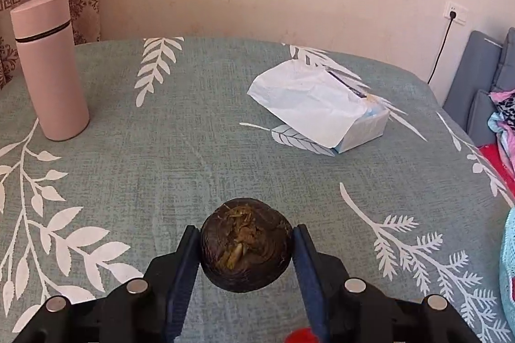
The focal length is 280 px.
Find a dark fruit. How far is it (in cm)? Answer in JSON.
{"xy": [247, 251], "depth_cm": 10.6}
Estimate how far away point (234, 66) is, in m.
0.401
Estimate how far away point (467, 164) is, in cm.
32.6
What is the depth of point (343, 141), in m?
0.294
